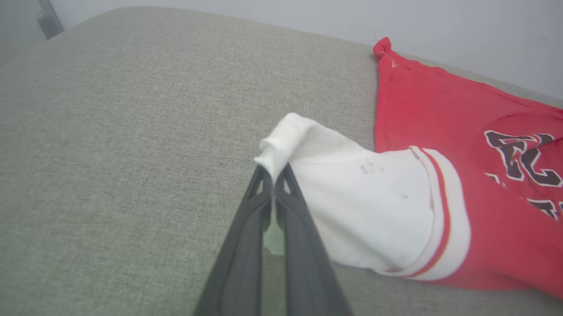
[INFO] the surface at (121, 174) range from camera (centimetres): 14
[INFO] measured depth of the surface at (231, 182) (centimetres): 15
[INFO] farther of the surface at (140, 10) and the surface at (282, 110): surface at (140, 10)
